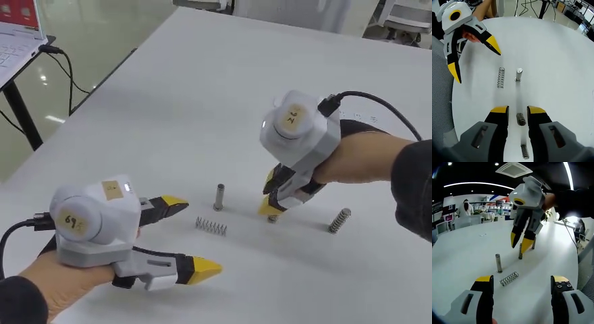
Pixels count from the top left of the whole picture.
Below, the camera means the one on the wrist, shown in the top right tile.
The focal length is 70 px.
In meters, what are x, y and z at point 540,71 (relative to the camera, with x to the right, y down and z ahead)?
(0.082, -0.028, 0.205)

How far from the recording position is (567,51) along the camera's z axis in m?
0.237

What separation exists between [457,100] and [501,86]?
15.5 cm

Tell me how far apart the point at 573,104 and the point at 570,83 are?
0.077 metres

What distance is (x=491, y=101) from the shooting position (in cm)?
17.4

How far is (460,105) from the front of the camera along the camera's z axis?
16.3 cm

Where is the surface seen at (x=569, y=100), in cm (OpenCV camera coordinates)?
(18.8, 6.9, 17.6)

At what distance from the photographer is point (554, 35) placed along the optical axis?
10.28 inches

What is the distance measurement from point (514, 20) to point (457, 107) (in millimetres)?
473

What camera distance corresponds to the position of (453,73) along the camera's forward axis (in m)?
0.123

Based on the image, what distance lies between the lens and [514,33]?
258 mm

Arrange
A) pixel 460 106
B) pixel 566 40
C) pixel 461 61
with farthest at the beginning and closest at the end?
1. pixel 566 40
2. pixel 461 61
3. pixel 460 106

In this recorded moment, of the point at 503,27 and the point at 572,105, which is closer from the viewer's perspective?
the point at 572,105

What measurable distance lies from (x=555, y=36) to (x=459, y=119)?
1.703 ft

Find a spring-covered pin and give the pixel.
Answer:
(520,119)

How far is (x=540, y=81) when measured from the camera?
19.5cm

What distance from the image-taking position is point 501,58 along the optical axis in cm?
21.5

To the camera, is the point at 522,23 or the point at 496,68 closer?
the point at 496,68
